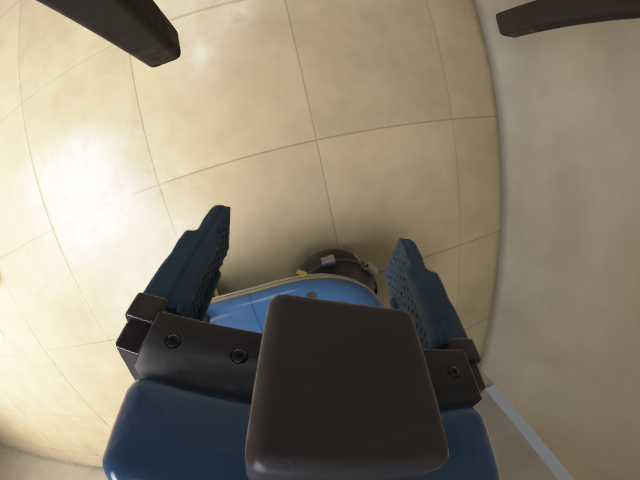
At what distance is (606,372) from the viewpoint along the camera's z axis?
0.483 metres

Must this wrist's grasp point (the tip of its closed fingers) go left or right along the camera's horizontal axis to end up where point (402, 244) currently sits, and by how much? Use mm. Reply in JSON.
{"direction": "right", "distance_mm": 50}

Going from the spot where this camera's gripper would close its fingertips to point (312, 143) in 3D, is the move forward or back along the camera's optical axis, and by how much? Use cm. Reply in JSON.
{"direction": "forward", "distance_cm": 56.6}

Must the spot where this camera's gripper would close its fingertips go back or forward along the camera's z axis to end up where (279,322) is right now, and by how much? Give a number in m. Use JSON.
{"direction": "back", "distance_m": 0.109}

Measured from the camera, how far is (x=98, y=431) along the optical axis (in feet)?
3.099

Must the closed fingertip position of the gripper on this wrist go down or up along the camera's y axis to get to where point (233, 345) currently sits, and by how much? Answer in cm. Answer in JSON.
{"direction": "down", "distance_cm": 2.5}

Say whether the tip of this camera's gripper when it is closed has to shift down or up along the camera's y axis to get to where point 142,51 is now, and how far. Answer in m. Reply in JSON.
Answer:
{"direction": "up", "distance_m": 0.214}

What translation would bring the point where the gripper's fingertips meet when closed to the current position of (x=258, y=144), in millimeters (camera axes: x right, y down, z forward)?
(-157, -252, 538)

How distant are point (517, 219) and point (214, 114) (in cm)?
106.5

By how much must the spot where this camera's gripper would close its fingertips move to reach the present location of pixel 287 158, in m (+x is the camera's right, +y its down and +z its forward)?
(-0.083, -0.219, 0.566)

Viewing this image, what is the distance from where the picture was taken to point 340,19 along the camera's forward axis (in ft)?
2.003

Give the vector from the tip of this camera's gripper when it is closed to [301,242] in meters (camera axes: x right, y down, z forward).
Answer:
(-0.050, 0.006, 0.657)

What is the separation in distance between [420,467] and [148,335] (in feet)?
0.220

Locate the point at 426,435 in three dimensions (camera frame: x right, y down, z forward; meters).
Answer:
(0.016, 0.030, 0.034)

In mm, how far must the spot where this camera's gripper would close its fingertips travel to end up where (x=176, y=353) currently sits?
107

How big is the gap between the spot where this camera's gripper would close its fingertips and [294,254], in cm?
67.0

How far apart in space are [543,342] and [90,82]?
1.770 m

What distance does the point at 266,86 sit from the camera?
646 mm

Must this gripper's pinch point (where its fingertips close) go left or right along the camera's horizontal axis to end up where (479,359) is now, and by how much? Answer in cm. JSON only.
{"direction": "right", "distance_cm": 6.3}

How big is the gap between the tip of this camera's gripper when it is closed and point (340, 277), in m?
0.451
